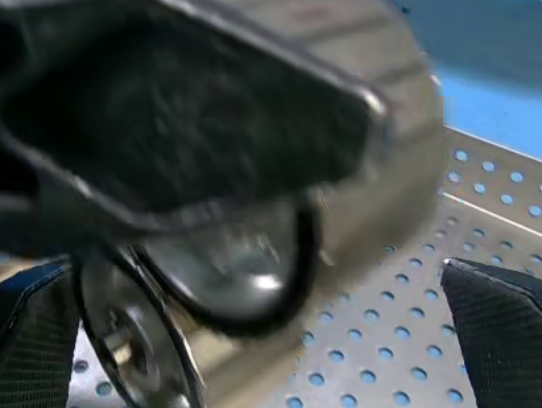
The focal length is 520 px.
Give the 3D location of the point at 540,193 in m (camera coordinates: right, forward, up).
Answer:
(0.136, 0.280, 0.005)

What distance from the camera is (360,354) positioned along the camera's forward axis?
0.695ft

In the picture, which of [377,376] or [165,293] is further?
[377,376]

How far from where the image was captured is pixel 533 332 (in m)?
0.08

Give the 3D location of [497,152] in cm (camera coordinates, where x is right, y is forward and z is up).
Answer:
(11.6, 28.3, 2.6)

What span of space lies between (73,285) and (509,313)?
2.82 inches

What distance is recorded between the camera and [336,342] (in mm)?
215

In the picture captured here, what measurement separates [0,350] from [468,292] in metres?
0.08

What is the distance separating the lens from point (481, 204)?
0.29m

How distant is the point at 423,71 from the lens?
0.216 feet

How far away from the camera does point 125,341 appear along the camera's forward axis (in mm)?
90

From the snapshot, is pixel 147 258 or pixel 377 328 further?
pixel 377 328

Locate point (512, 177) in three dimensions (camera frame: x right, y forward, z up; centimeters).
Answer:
(12.3, 28.4, 1.3)

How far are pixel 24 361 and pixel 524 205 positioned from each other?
0.899ft

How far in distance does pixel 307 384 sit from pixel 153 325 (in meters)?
0.13

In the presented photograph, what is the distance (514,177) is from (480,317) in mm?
214

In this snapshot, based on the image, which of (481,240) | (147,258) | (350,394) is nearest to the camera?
(147,258)

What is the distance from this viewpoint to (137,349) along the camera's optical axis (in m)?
0.09

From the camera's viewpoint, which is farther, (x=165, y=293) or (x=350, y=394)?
(x=350, y=394)

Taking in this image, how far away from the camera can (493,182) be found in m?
0.29

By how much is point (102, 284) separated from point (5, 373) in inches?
1.10

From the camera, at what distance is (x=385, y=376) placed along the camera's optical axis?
20.5 cm

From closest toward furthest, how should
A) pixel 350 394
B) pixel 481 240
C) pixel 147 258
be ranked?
pixel 147 258, pixel 350 394, pixel 481 240
